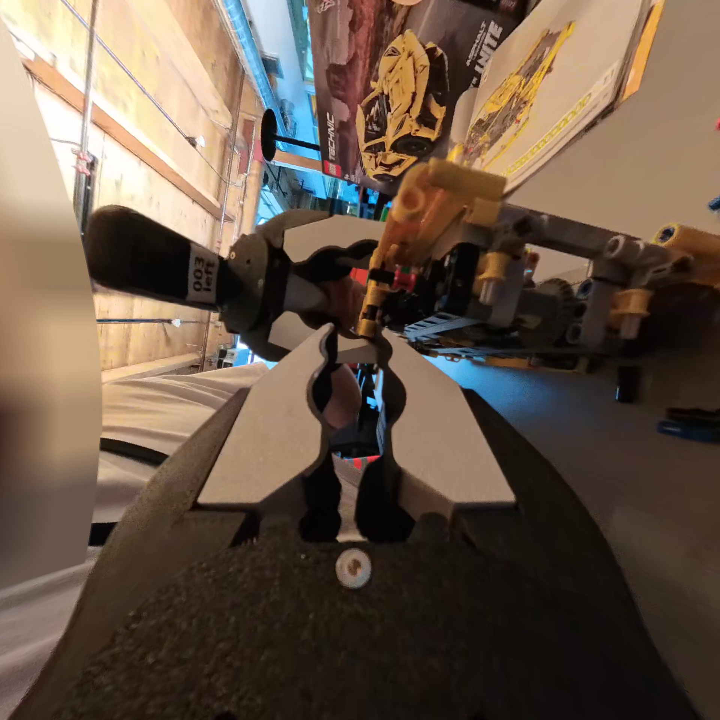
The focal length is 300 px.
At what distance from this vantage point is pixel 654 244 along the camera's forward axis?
0.305 ft

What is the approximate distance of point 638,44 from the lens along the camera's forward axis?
169 millimetres

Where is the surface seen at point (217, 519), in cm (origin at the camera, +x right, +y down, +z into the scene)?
(-2.9, 3.2, 6.1)

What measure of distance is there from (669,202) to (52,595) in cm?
40.9

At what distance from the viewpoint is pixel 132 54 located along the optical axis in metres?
3.025

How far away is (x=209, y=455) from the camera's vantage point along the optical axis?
0.073 metres

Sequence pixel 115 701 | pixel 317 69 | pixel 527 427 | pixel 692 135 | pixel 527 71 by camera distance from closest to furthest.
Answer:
pixel 115 701, pixel 692 135, pixel 527 427, pixel 527 71, pixel 317 69

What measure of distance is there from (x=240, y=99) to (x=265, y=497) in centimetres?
658.4

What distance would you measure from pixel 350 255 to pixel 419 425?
0.437 feet

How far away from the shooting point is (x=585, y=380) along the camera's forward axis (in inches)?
6.19

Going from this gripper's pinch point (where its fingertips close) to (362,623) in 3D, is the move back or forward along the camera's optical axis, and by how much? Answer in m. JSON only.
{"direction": "back", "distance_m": 0.109}

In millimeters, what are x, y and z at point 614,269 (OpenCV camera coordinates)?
(84, -30, 100)

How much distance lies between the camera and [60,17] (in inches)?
92.06

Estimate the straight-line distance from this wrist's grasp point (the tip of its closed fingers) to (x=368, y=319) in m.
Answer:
0.008

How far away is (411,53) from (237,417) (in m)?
0.552

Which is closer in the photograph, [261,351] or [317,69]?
[261,351]

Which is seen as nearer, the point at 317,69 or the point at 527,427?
the point at 527,427

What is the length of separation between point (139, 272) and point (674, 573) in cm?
27.1

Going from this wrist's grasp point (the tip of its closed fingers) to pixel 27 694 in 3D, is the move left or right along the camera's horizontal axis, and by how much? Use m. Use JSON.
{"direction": "left", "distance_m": 0.045}

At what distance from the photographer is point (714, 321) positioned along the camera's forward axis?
0.350 ft

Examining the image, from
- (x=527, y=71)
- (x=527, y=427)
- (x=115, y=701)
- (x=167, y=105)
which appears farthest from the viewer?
(x=167, y=105)

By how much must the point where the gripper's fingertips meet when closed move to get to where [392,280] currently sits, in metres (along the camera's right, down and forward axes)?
(0.014, -0.016, -0.033)

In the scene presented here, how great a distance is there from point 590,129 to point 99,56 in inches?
170.38

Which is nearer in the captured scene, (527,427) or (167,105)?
(527,427)

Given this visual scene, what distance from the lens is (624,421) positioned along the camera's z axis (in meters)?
0.132

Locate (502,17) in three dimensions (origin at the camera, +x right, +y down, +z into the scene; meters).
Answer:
(0.165, -0.397, 0.350)

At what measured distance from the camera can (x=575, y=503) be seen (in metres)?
0.063
